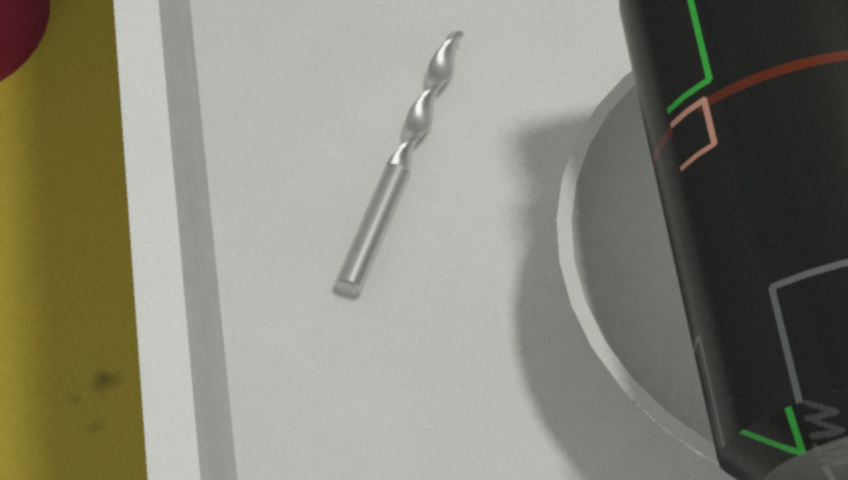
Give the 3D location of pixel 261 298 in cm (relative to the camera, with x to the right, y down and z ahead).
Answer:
(-3.6, 1.3, 38.7)

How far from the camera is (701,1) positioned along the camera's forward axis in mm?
315

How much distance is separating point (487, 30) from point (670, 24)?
0.110 metres

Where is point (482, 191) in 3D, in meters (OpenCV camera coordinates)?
(0.013, -0.011, 0.402)

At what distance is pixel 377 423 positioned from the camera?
372 millimetres

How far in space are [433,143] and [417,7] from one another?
40mm

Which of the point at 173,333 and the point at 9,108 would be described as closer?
the point at 173,333

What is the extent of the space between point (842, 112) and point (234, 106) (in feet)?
0.537

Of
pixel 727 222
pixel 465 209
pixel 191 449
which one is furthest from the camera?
pixel 465 209

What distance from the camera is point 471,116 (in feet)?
1.354

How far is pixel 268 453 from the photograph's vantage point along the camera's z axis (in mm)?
369

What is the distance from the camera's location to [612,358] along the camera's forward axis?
0.344 meters

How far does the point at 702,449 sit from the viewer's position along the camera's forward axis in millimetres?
335

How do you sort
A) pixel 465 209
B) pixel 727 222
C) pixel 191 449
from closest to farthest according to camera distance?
1. pixel 191 449
2. pixel 727 222
3. pixel 465 209

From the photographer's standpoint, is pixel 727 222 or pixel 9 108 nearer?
pixel 727 222

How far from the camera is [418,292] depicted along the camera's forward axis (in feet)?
1.275

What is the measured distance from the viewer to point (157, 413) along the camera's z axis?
244mm

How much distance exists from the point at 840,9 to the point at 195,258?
119 mm

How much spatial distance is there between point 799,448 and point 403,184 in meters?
0.135

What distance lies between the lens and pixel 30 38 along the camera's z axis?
0.419 m

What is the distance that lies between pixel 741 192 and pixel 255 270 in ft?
0.424

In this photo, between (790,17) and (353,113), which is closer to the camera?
(790,17)

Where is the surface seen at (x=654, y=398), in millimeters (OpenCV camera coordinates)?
(46, 31, 351)
